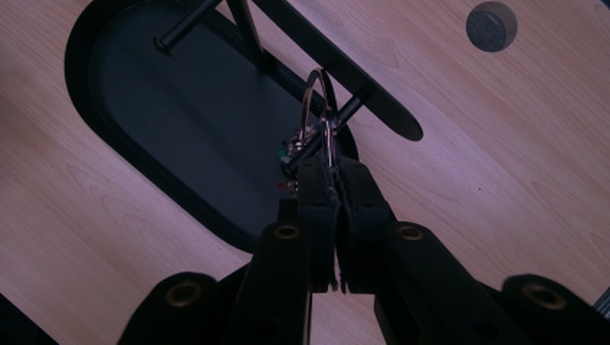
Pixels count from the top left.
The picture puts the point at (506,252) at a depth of 30cm.
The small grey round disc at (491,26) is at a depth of 31cm.
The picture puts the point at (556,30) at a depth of 30cm.
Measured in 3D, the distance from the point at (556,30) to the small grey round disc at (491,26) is 6cm.
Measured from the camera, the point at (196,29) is 30cm away.
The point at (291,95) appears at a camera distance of 30cm.
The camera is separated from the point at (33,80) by 31cm.
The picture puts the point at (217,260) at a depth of 31cm.
